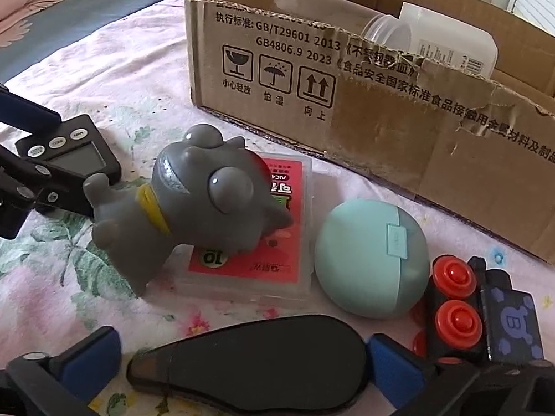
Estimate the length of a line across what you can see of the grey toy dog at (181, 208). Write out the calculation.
Physical span ≈ 7.0 cm
Edge pixels: (100, 248), (266, 167)
Span in the image = √((266 - 100)² + (248 - 167)²) = 185 px
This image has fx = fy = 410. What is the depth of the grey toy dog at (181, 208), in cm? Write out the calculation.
Depth = focal length · physical span / span in the image = 410 · 7.0 / 185 = 15.5 cm
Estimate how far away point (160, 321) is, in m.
0.16
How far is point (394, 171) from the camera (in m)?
0.21
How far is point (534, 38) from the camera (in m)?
0.28
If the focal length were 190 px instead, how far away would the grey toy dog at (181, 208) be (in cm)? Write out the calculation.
Depth = focal length · physical span / span in the image = 190 · 7.0 / 185 = 7.2 cm
